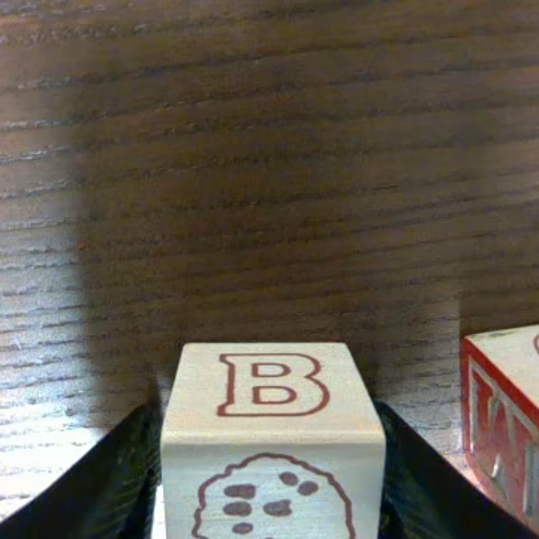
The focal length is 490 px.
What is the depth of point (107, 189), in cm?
8.4
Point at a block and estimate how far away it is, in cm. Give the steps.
Pixel: (273, 433)
Edges: (162, 440), (384, 440)
Span in the image = 384 − 162 = 222 px
Real span ≈ 3.2 cm
Depth = focal length × real span / span in the image = 490 × 3.2 / 222 = 7.1 cm
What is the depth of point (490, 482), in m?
0.09
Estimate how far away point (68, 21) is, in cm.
7.7
